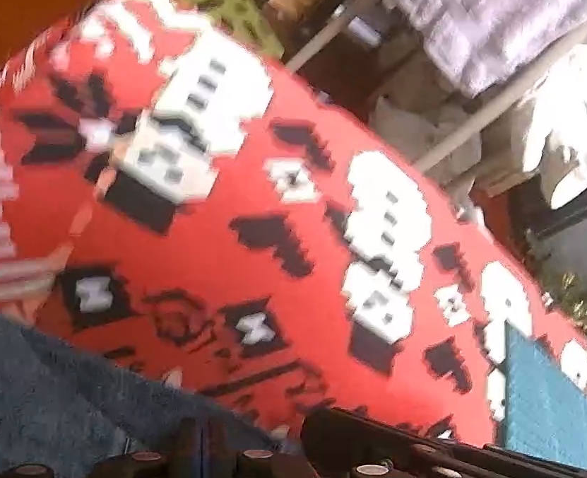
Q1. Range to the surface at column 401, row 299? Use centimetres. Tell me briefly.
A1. Looks like 29.2 cm.

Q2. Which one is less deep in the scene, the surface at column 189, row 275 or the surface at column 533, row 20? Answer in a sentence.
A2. The surface at column 189, row 275 is the nearer one.

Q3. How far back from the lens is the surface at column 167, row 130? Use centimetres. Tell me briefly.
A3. Roughly 24.0 cm from the viewpoint.

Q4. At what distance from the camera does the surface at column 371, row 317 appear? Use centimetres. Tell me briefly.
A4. Close to 27.0 cm.

